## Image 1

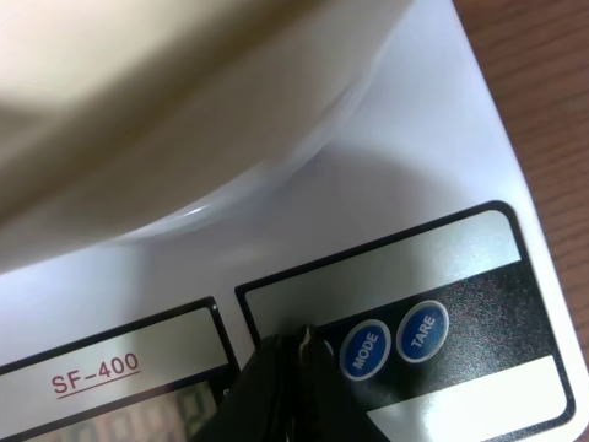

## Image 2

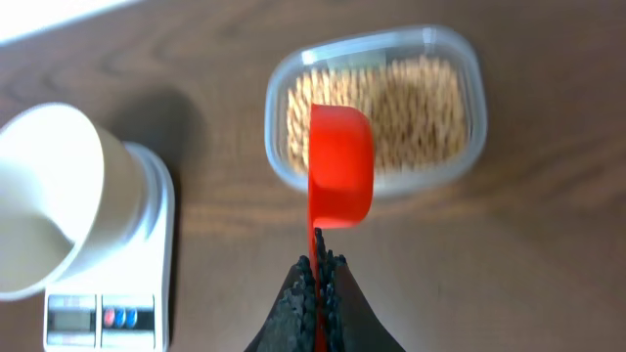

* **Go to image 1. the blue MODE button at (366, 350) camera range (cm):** 9
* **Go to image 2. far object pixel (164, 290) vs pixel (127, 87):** pixel (127, 87)
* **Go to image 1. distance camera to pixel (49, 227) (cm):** 10
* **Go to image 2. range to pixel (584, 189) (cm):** 24
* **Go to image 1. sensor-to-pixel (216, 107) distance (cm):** 10
